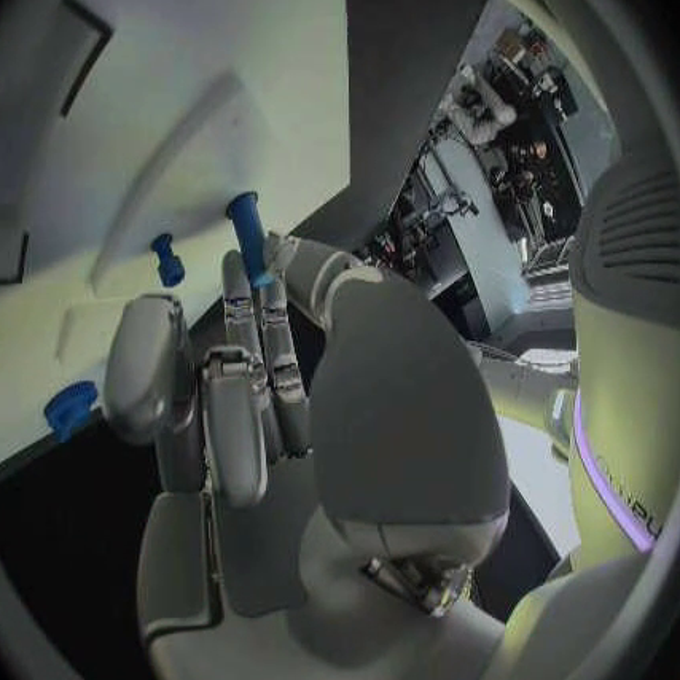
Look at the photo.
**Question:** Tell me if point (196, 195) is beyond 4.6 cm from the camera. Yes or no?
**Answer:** Yes.

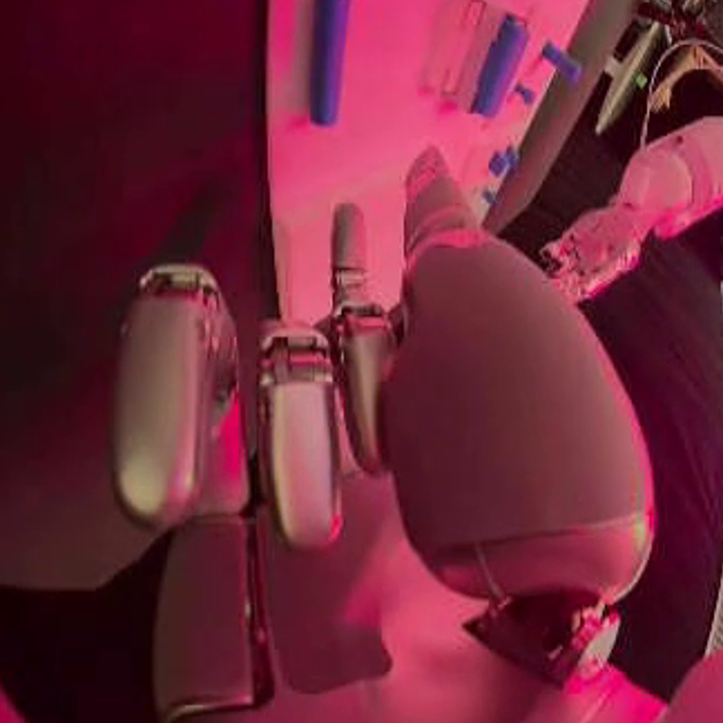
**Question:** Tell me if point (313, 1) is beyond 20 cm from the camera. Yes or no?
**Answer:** No.

